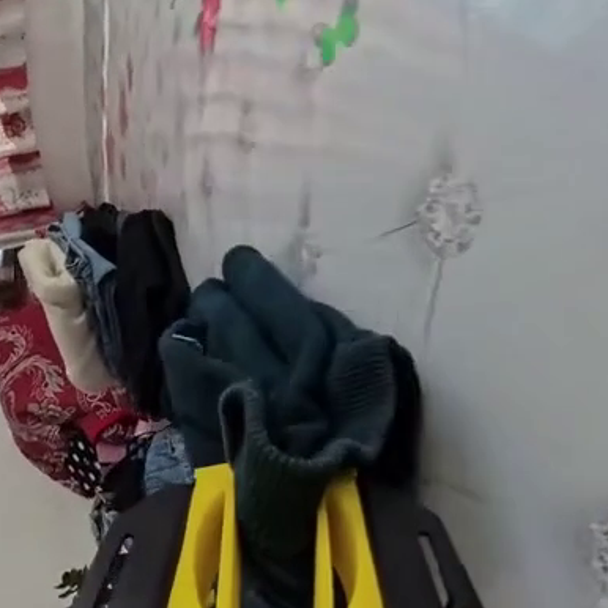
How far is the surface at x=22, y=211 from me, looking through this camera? 1736 mm
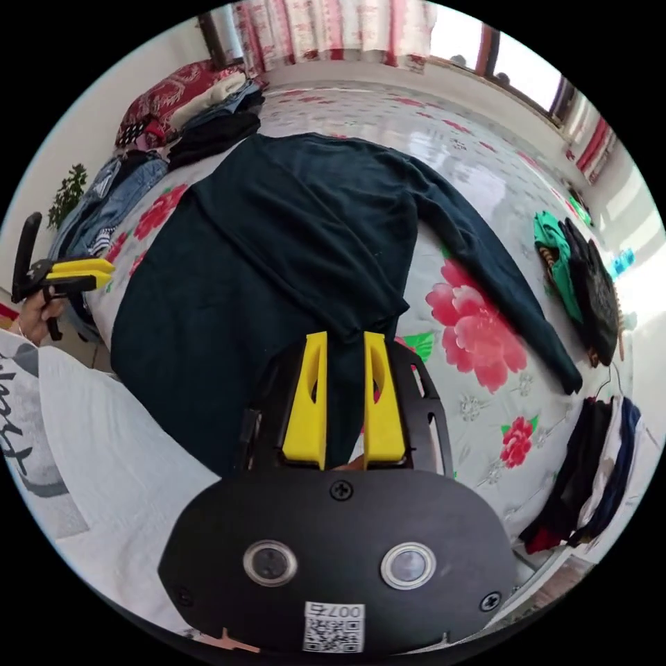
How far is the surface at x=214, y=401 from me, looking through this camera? 205 mm
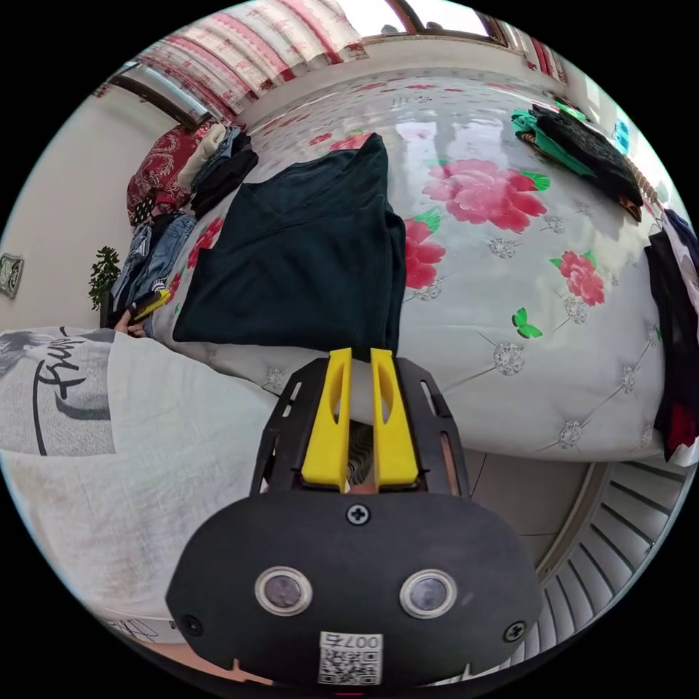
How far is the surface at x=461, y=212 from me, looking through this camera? 223 mm
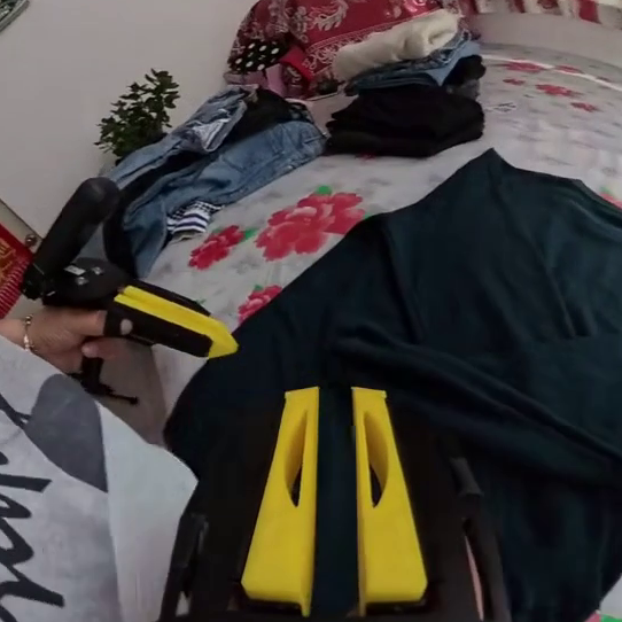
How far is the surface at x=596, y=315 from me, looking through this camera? 271 mm
